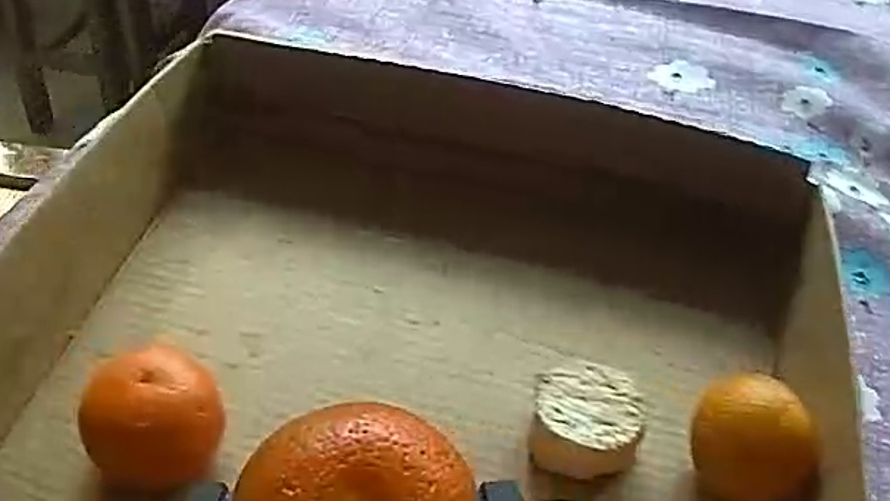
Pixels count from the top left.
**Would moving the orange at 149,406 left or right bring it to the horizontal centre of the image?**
right

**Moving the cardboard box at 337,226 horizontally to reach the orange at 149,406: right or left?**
left

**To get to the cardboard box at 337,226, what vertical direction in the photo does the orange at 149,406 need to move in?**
up

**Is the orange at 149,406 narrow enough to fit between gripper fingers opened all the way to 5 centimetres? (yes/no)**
Yes.

